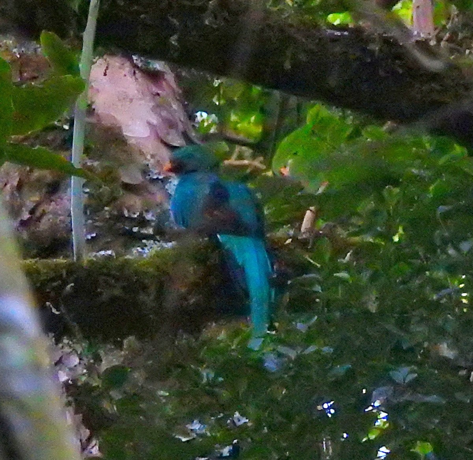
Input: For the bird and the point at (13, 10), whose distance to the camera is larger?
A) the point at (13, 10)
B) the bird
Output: B)
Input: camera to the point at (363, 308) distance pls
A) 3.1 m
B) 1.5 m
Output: B)
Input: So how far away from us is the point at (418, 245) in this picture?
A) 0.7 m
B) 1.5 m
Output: B)
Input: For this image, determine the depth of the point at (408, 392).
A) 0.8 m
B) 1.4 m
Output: B)
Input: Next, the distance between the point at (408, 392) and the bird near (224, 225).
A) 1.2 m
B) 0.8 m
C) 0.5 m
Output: B)
